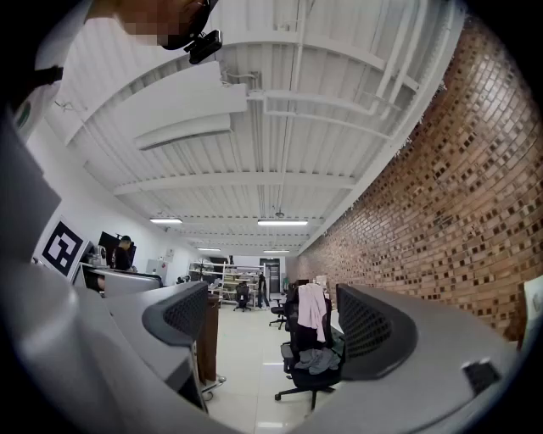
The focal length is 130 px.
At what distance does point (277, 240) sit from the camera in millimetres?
5154

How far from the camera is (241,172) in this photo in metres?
2.12

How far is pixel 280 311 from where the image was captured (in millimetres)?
2831

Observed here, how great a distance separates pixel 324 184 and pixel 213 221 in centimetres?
319.8

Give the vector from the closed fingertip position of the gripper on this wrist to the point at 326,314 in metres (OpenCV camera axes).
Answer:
(0.548, 0.926, 0.979)

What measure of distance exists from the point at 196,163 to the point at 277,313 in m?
3.75

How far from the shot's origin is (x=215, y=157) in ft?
5.94

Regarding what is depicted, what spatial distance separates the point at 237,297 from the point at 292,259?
2708mm

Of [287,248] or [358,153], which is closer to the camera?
[358,153]

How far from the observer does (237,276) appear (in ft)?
15.90

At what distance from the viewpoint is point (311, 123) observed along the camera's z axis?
4.435 ft

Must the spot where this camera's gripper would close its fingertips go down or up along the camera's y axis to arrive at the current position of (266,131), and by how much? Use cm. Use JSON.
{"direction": "up", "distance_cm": 119.2}

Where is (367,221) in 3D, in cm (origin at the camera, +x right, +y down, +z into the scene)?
(147.8, 4.1, 174.8)

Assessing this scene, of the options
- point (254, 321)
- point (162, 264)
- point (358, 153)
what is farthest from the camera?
point (162, 264)

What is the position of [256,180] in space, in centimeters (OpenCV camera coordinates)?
(-28.5, -65.7, 209.3)

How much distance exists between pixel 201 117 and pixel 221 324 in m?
4.25

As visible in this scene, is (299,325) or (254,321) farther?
(254,321)

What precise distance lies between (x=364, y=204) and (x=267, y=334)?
10.775 feet

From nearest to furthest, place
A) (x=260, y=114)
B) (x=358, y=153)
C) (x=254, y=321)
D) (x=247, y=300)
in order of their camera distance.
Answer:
(x=260, y=114)
(x=358, y=153)
(x=254, y=321)
(x=247, y=300)

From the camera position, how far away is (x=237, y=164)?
197.1 centimetres

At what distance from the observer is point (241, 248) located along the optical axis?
546.7cm

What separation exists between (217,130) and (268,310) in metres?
5.43

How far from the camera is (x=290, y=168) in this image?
206.7 centimetres

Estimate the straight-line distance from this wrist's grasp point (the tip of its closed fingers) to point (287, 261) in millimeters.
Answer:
5618

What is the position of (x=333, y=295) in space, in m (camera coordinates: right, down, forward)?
(1.423, 1.807, 2.603)

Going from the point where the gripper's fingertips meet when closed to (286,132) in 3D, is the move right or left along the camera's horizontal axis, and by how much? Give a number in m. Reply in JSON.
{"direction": "right", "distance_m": 0.175}
